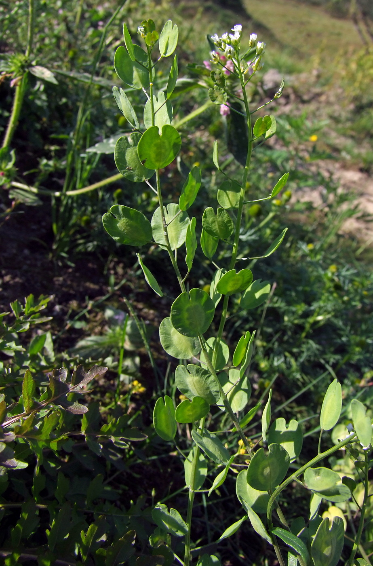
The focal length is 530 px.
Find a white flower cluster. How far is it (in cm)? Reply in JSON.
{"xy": [234, 45], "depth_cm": 14.8}
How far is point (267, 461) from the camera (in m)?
0.144
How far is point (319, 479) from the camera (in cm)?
14.4
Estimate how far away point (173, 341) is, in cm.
15.5
